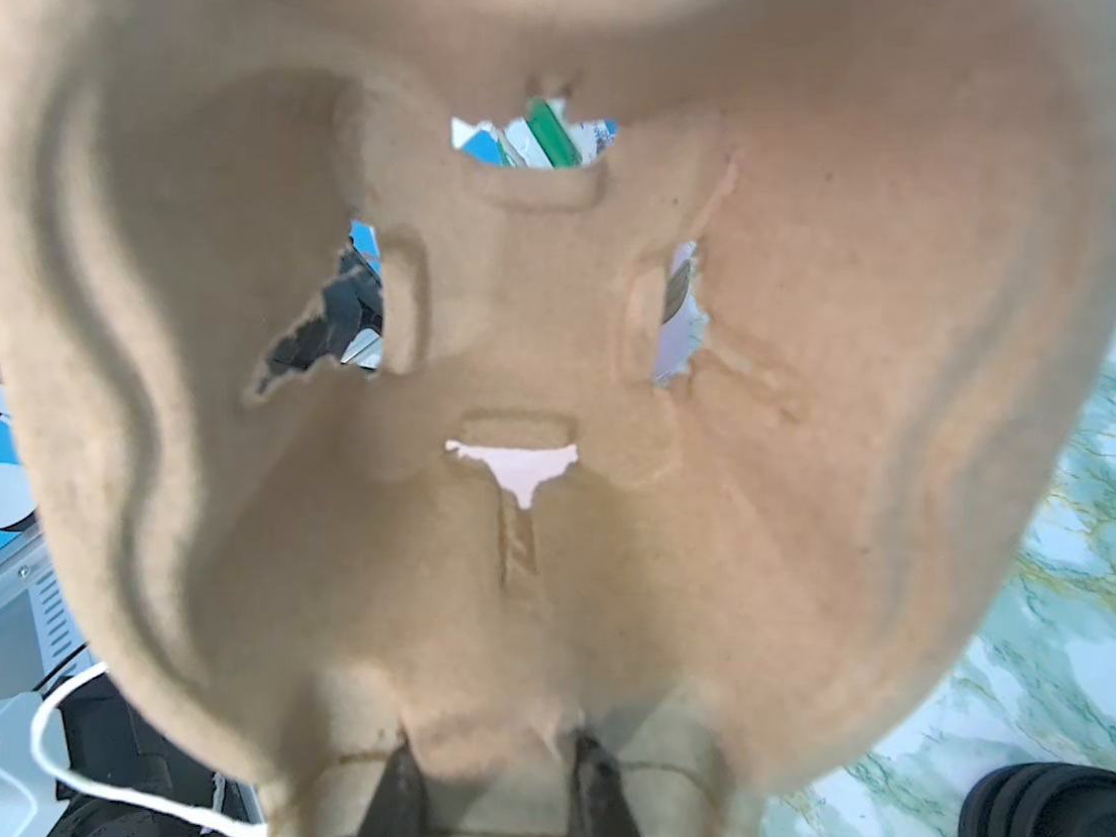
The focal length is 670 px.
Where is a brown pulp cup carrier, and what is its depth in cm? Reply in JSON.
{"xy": [551, 331], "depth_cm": 10.9}
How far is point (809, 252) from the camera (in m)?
0.079
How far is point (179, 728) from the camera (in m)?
0.082
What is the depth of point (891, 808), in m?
0.379
